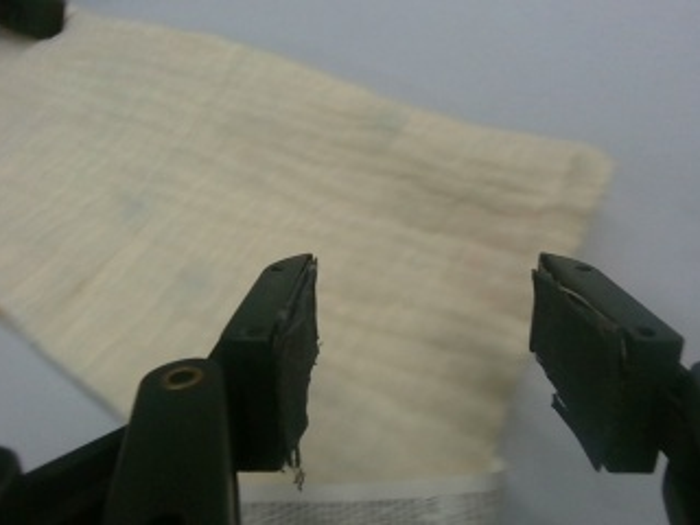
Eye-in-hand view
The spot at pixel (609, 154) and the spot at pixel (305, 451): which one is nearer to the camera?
spot at pixel (305, 451)
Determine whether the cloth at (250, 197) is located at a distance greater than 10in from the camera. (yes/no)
no
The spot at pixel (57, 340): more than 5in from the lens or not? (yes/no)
yes
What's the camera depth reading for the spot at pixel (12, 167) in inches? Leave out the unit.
8.5
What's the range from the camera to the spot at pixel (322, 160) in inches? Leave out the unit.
7.4
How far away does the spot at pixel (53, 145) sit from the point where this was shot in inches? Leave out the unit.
8.6
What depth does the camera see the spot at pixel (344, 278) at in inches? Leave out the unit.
6.4
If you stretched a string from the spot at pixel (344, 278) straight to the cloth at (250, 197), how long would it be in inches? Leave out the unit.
2.1
